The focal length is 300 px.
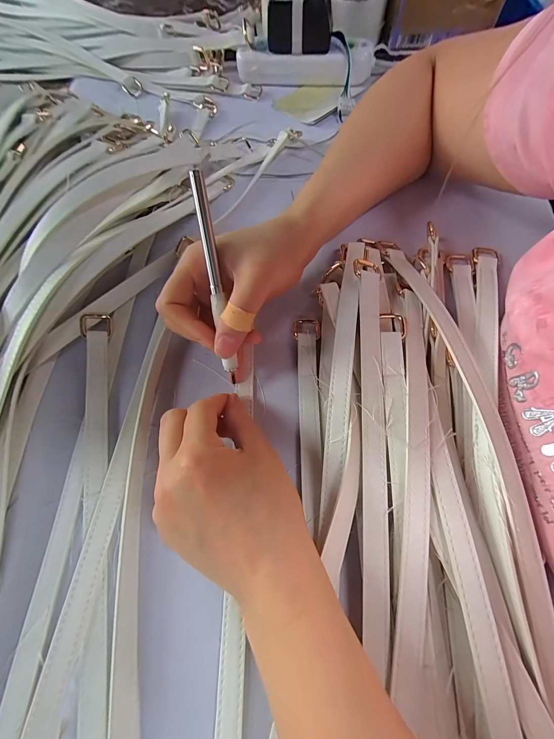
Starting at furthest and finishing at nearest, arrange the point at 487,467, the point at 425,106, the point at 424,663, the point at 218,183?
the point at 218,183 → the point at 425,106 → the point at 487,467 → the point at 424,663

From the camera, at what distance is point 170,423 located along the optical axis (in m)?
0.181

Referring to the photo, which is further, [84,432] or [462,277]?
[462,277]

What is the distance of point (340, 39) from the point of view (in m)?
0.367

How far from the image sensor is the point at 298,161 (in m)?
0.343

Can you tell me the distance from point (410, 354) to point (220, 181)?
0.269 meters

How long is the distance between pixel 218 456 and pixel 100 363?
15.3cm

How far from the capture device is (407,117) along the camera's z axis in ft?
0.845

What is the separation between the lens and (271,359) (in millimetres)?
252

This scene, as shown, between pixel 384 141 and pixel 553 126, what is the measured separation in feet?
0.387

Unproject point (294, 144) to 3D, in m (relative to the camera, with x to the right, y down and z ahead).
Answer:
(0.020, -0.260, 0.342)

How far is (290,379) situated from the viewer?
0.806ft

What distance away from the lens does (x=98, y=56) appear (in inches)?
16.66

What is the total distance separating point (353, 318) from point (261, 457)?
126 mm

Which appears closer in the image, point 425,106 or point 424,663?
point 424,663

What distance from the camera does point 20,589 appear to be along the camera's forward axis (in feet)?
0.631

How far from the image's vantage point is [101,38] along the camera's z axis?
0.434 m

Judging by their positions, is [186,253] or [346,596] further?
[186,253]

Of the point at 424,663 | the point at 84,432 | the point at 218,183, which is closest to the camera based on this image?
the point at 424,663

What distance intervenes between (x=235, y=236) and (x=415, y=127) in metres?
0.198

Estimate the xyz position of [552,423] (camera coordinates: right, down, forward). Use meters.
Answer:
(0.161, 0.032, 0.173)

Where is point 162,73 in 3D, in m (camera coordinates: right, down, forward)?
(-0.160, -0.413, 0.413)

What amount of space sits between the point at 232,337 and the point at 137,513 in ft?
0.465
